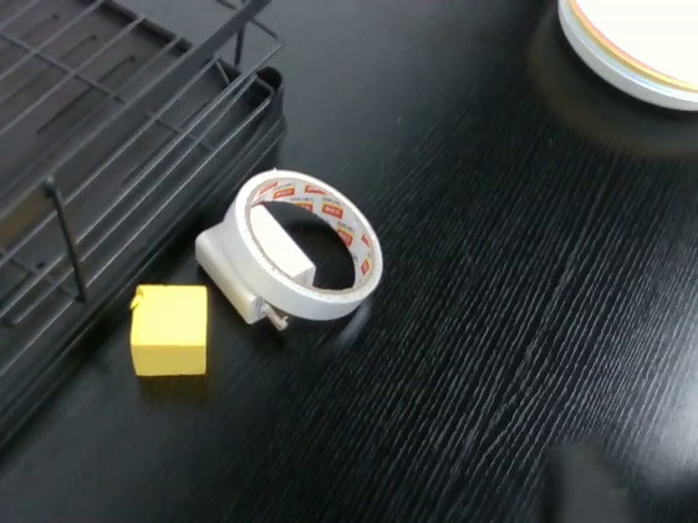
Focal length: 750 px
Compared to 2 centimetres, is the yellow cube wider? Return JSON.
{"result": true}
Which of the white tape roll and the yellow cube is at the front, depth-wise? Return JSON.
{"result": "yellow cube"}
